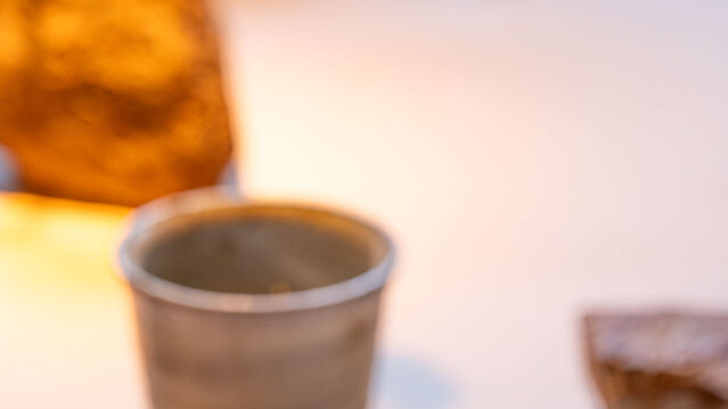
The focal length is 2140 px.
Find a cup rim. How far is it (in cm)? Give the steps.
Pixel: (239, 300)
Endpoints: (117, 243), (389, 269)
Size in pixels = √((389 - 117)² + (269 - 243)²) = 273 px
Actual size ≈ 8.6 cm
Depth = focal length × actual size / size in pixels = 2140 × 8.6 / 273 = 67.4 cm
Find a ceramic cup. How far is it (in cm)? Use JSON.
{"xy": [255, 354], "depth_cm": 66.6}
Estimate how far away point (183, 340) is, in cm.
66.5
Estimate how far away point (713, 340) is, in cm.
76.1
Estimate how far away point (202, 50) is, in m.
0.963
